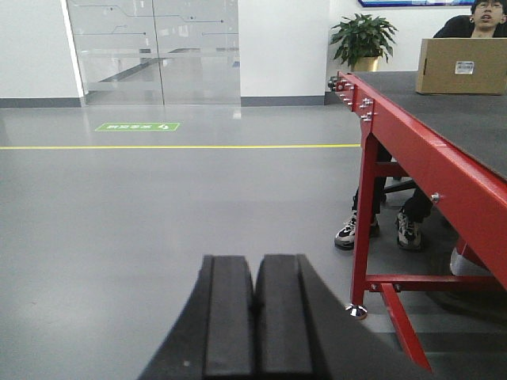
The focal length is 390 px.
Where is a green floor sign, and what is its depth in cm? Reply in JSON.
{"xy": [108, 127], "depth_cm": 357.7}
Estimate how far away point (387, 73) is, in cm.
165.4
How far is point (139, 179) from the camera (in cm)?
246.9
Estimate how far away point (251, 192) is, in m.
2.256
